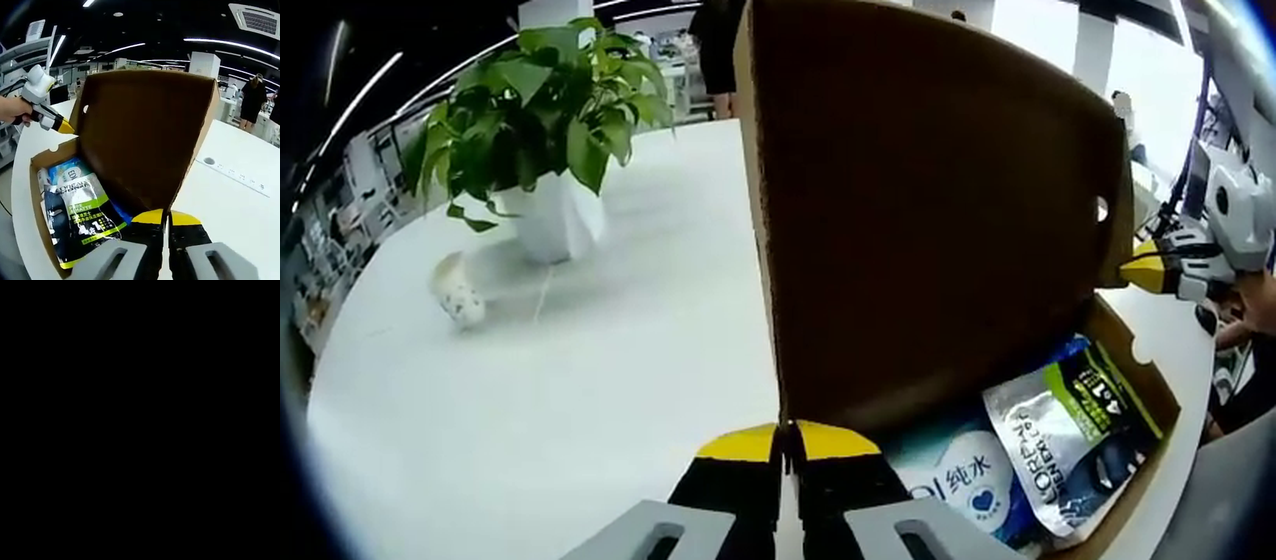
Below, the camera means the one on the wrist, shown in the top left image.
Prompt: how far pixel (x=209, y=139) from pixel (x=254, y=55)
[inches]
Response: Around 204.2 inches.

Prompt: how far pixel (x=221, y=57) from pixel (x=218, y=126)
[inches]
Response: Around 228.3 inches.

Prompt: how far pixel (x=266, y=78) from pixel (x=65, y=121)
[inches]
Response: Around 274.5 inches.

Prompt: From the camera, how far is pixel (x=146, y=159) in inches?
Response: 5.9 inches.

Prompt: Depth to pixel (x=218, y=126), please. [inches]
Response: About 28.1 inches from the camera.

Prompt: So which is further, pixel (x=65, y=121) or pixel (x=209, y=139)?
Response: Pixel (x=209, y=139) is more distant.

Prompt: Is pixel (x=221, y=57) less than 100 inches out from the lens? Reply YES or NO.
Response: NO

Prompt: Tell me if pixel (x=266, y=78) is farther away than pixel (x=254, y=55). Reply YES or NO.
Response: YES

